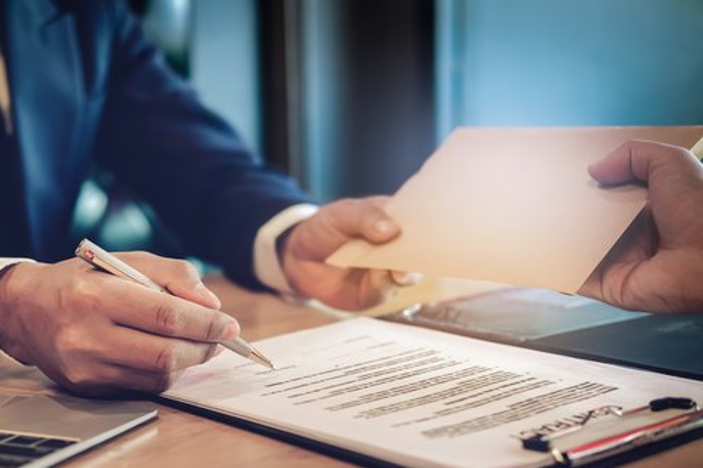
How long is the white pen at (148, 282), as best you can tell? Approximately 0.136 m.
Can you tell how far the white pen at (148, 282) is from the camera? Approximately 0.842 m.
